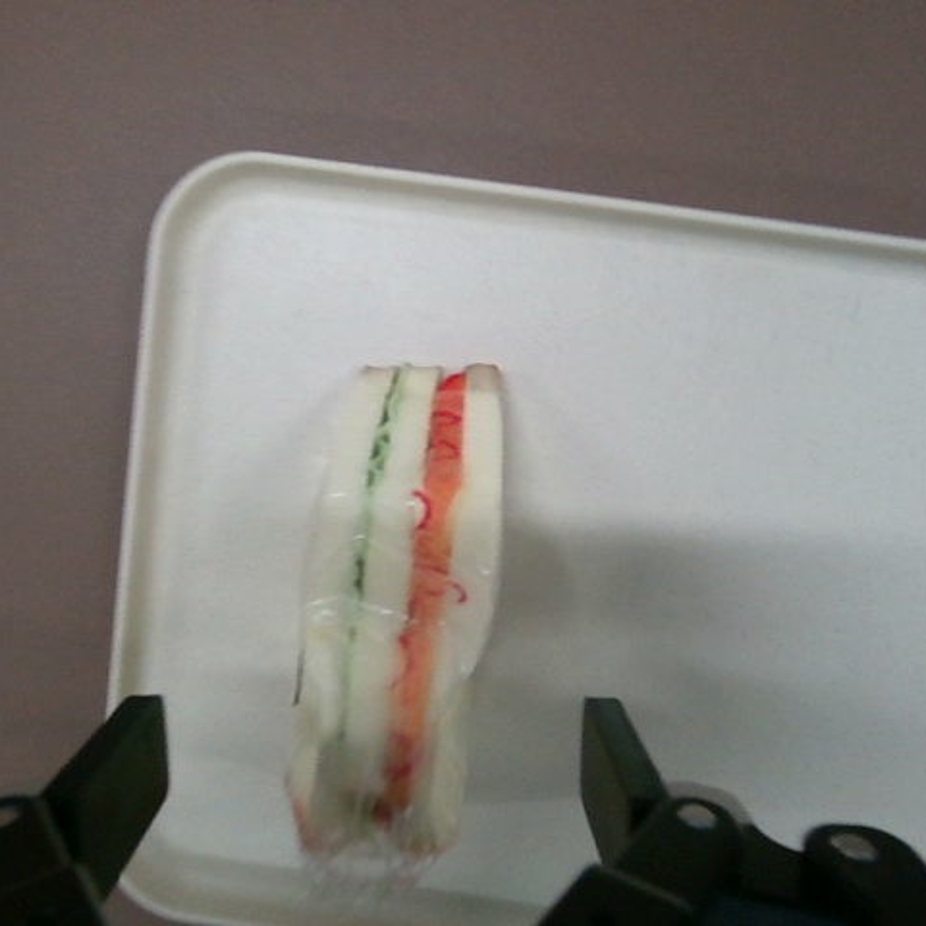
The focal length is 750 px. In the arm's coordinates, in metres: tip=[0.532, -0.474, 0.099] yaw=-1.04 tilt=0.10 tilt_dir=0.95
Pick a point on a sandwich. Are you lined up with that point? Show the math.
Sandwich: pixel (402, 600)
Where the gripper would land: (386, 689)
Error right in the picture ≈ 0.003 m
Error up in the picture ≈ 0.018 m
Picture right, in the arm's axes = (cos(yaw), sin(yaw)) = (cos(-1.04), sin(-1.04)) = (0.506, -0.862)
Picture up, in the arm's axes = (-sin(yaw), cos(yaw)) = (0.862, 0.506)
Move = error right × picture right + error up × picture up = 0.003 × (0.506, -0.862) + 0.018 × (0.862, 0.506) = (0.017, 0.007) m
Target = tip + move = (0.532, -0.474) + (0.017, 0.007) = (0.549, -0.467) m
Length of the move = √(0.017² + 0.007²) = 0.018 m
Lined up (within 0.02 m)? 0.018 < 0.02, so yes
